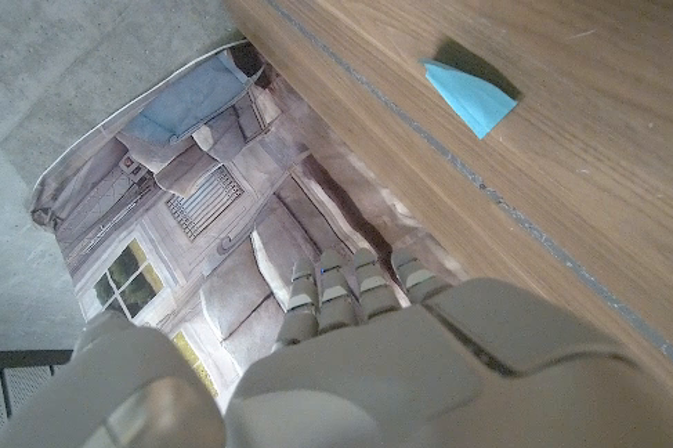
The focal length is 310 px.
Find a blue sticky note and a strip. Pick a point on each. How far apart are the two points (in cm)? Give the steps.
Blue sticky note: at (480, 103), depth ≈ 24.9 cm
Strip: at (655, 338), depth ≈ 25.8 cm
Gap across the image ≈ 23.4 cm
Depth gap = 25.8 - 24.9 = 0.9 cm
Total distance = sqrt(gap across the image^2 + depth gap^2) = sqrt(23.4^2 + 0.9^2) = 23.4 cm
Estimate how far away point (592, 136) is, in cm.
19.2
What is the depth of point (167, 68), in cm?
88.9
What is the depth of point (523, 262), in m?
0.37
